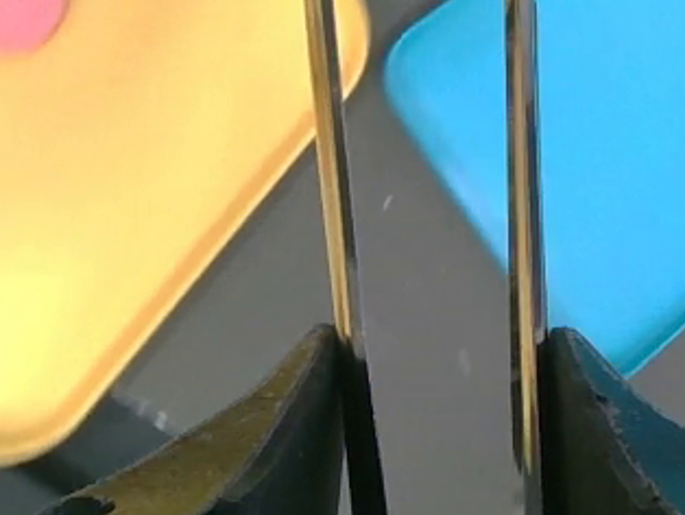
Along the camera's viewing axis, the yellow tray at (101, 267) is 0.329 metres out.
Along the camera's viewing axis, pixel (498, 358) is 0.376 metres out.
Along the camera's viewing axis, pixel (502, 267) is 0.372 metres out.
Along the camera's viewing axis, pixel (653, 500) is 0.075 metres out.
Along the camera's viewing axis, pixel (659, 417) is 0.099 metres out.
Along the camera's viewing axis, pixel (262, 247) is 0.345 metres out.
